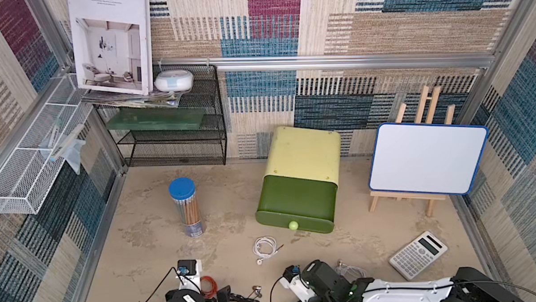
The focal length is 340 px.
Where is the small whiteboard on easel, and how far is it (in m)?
(430, 159), 0.956 m
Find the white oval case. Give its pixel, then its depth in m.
(173, 80), 0.883 m
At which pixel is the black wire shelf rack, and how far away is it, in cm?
(182, 122), 95.5 cm
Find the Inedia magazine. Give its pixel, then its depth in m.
(110, 5), 0.772 m
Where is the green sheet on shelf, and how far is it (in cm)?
(128, 119), 100.2 cm
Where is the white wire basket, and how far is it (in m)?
(55, 138), 0.802 m
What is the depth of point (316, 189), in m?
0.911
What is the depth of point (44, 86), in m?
0.870
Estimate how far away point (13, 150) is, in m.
0.716
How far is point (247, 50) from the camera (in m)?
0.949
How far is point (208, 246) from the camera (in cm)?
101.1
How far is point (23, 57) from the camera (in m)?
0.792
